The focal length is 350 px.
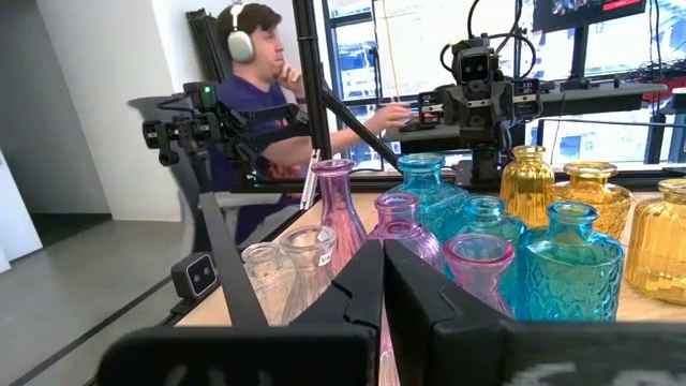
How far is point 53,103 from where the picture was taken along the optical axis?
329.4cm

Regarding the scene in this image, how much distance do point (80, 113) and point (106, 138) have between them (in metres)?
0.334

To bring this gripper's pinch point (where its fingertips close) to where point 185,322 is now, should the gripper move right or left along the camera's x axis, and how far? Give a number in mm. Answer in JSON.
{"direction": "left", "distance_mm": 208}

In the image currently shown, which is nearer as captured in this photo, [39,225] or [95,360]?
[95,360]

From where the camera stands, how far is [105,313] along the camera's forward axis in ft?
6.589

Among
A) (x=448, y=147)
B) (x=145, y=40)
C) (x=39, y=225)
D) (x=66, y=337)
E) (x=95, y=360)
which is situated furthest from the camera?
(x=39, y=225)

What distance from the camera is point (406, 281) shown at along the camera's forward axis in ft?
0.247

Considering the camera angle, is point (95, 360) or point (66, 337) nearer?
point (95, 360)

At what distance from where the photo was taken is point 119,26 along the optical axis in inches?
111.97

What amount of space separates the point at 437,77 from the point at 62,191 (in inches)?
159.91

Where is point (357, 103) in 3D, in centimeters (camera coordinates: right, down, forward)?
(8.1, -96.6, 378.4)

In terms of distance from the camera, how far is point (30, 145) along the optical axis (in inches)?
139.58

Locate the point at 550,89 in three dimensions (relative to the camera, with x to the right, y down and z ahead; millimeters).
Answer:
(625, -321, 1077)

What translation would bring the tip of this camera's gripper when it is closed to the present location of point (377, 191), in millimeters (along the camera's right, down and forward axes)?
(55, -21, 707)

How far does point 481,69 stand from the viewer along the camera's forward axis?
55.6 cm

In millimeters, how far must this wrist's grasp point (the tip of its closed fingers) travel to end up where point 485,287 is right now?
108

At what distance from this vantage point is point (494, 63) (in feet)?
1.813

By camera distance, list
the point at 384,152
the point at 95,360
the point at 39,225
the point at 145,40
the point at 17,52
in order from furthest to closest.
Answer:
the point at 39,225 → the point at 17,52 → the point at 145,40 → the point at 95,360 → the point at 384,152

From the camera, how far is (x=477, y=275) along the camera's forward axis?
187 mm

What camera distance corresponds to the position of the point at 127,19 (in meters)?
2.810

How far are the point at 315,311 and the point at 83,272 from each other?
126.61 inches

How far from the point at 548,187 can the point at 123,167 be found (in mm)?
3807

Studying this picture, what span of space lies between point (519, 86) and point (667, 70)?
287.9 centimetres

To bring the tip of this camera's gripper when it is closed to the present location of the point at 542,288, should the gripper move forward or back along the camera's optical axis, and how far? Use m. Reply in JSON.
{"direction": "forward", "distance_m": 0.134}

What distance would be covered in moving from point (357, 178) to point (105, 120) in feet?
10.886

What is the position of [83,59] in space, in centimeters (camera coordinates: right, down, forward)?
(-236.1, -117.4, 304.0)

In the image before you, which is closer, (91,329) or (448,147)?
(448,147)
